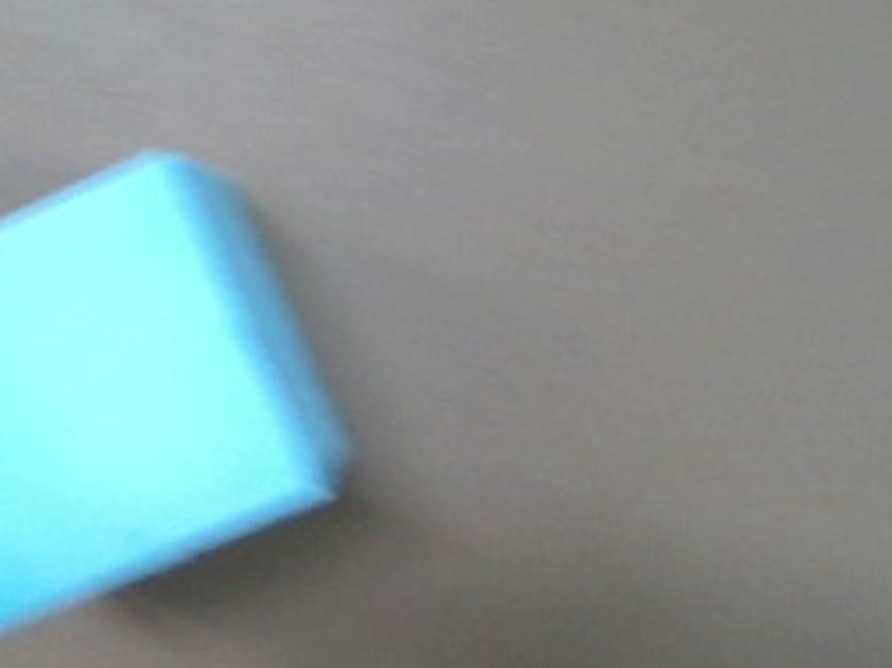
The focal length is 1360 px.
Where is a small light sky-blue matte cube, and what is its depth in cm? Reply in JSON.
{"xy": [89, 372], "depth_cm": 21.5}
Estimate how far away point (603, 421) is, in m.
0.27
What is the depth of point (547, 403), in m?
0.27
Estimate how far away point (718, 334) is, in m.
0.26
